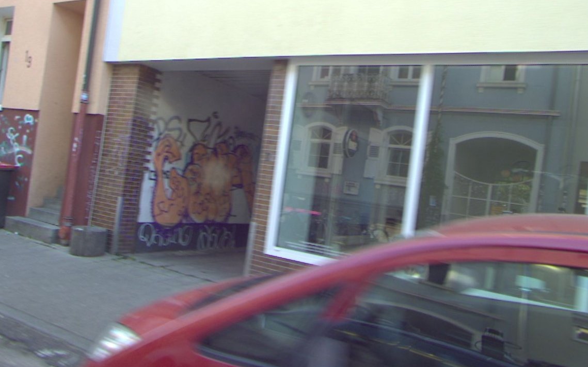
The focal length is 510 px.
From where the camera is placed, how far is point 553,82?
6798 mm

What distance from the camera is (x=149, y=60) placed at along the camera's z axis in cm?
723

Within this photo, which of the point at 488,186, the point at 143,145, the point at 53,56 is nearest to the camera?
the point at 143,145

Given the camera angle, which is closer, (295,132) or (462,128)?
(295,132)

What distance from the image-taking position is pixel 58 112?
8736 millimetres

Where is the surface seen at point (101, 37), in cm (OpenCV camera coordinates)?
(-297, -217, 773)

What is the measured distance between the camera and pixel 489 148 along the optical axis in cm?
1040

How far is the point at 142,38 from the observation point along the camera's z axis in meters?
7.32

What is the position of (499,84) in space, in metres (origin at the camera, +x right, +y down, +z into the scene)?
(2.87, -1.33, 7.24)

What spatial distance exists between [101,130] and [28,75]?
2082 millimetres

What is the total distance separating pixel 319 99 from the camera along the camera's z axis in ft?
22.4

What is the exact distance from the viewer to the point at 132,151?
24.9 feet

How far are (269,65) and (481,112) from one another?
4714 millimetres

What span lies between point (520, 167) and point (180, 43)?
693 centimetres

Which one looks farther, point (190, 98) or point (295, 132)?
point (190, 98)

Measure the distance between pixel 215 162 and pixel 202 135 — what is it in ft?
2.10

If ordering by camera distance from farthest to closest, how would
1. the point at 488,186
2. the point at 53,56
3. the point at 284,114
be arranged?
1. the point at 488,186
2. the point at 53,56
3. the point at 284,114

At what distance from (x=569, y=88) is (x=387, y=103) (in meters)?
2.96

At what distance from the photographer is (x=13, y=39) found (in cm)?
884

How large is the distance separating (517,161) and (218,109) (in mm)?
5891

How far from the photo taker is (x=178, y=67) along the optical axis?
7413mm

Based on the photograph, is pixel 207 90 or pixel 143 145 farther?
pixel 207 90

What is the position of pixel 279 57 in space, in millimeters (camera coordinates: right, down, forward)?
(-191, -1480, 6194)
